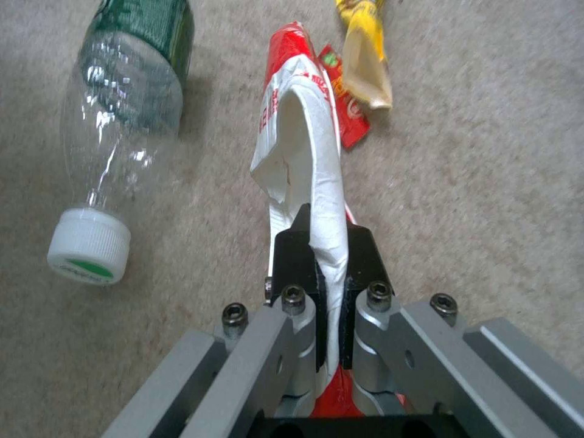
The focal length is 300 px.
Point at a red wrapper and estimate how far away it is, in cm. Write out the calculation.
Pixel: (353, 123)
Opposite edges: (332, 49), (357, 141)
Apparent span = sqrt((357 - 332)**2 + (141 - 49)**2) = 95 px
Real span ~ 6.9 cm
Distance from the camera = focal length * real span / apparent span = 300 * 6.9 / 95 = 21.8 cm
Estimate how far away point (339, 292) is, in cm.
10.5
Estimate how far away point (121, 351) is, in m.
0.15
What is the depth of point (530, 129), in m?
0.24
